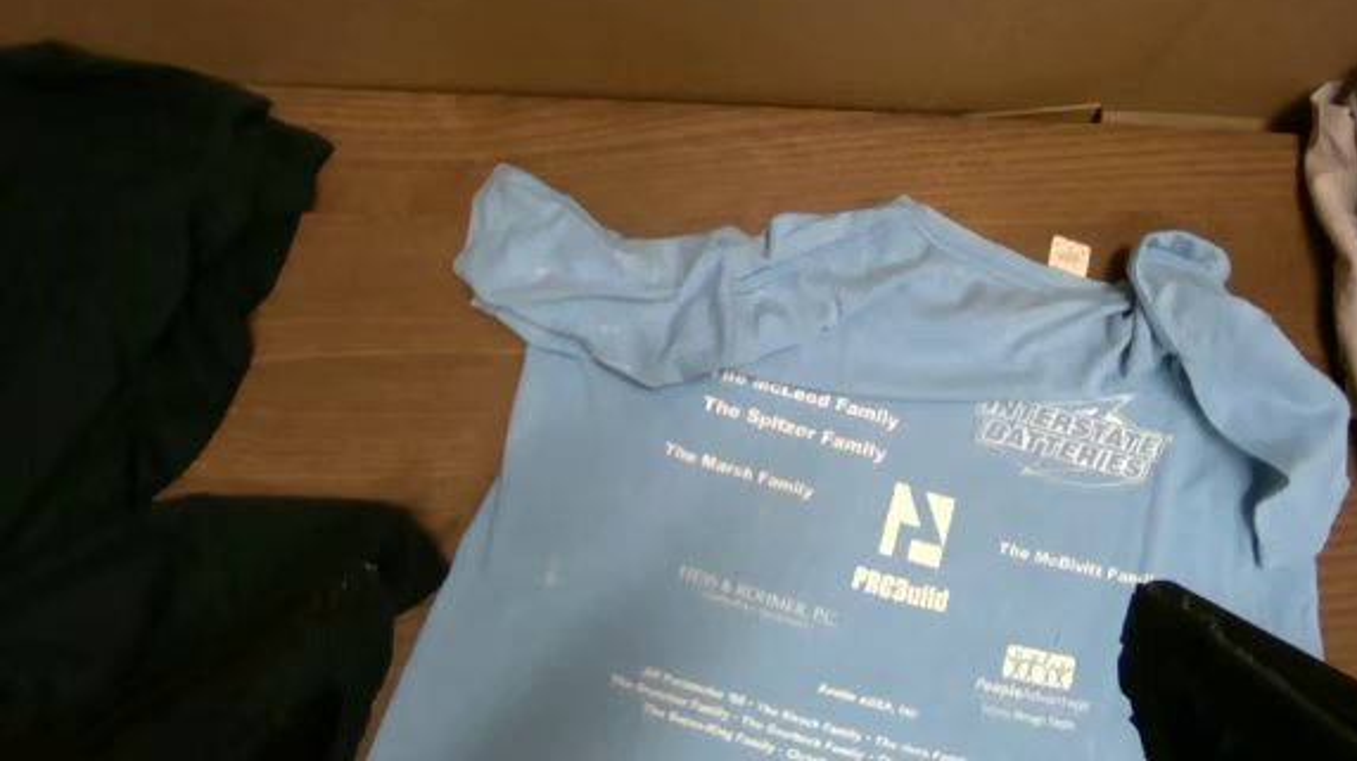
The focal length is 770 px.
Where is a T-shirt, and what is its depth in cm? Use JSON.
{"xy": [878, 437], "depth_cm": 45.5}
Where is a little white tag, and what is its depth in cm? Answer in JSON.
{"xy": [1068, 252], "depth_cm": 50.2}
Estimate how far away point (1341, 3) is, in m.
0.444
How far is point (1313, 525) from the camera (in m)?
0.457
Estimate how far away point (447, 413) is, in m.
0.428
